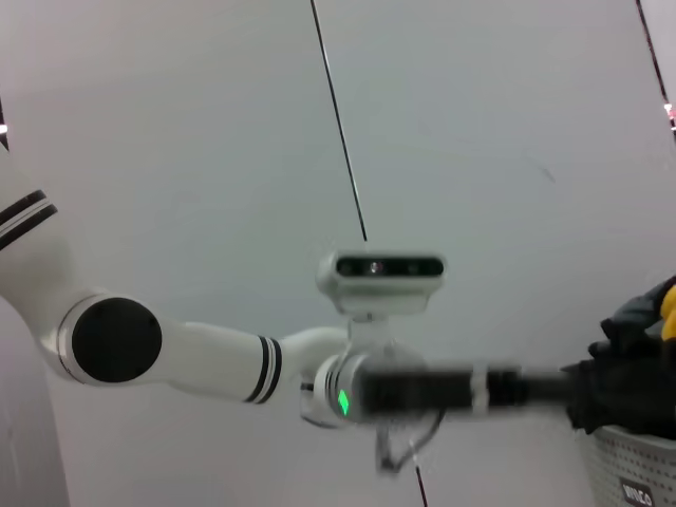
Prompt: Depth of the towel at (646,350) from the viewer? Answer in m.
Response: around 0.570m

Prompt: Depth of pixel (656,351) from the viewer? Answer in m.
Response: around 0.570m

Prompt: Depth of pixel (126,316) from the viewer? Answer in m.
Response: around 0.437m

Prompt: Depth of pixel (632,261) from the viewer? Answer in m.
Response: around 0.757m

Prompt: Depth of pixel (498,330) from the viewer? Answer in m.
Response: around 0.742m

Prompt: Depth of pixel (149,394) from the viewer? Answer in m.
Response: around 0.713m

